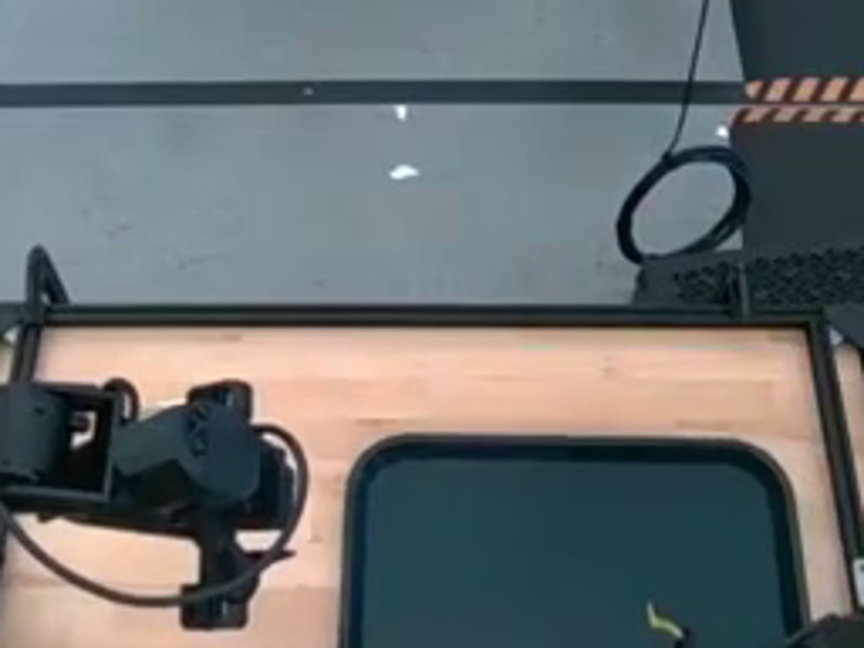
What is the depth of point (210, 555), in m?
0.78
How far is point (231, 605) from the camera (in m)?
0.76
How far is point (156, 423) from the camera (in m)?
0.64
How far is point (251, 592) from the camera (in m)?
0.77
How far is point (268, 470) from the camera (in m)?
0.73
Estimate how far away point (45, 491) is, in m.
0.64
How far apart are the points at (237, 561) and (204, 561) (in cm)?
2.7
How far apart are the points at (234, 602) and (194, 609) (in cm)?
3.3
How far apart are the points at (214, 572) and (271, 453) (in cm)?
10.7
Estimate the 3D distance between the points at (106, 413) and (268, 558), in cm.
19.9
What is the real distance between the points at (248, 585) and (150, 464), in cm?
14.8
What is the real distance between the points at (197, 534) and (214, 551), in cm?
2.2
